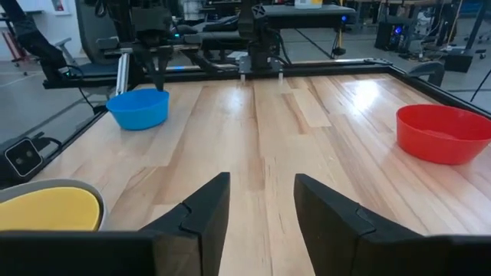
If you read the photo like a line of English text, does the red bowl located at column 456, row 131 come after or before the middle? after
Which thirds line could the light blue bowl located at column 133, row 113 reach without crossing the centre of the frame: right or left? left
